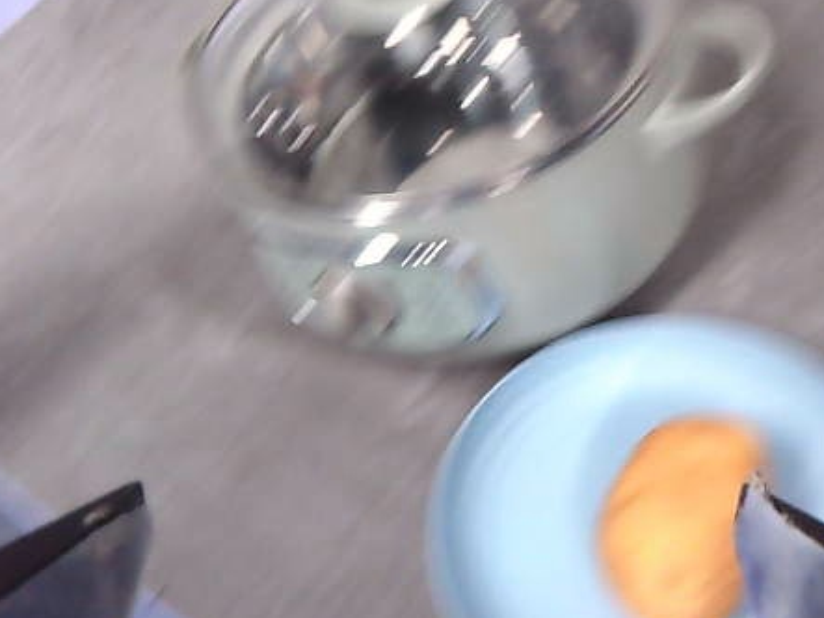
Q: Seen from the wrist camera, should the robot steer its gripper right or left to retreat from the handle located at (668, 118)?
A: Left
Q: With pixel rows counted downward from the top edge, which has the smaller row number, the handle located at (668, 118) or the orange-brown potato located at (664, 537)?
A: The handle
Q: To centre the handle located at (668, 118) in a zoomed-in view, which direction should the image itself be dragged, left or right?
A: Left
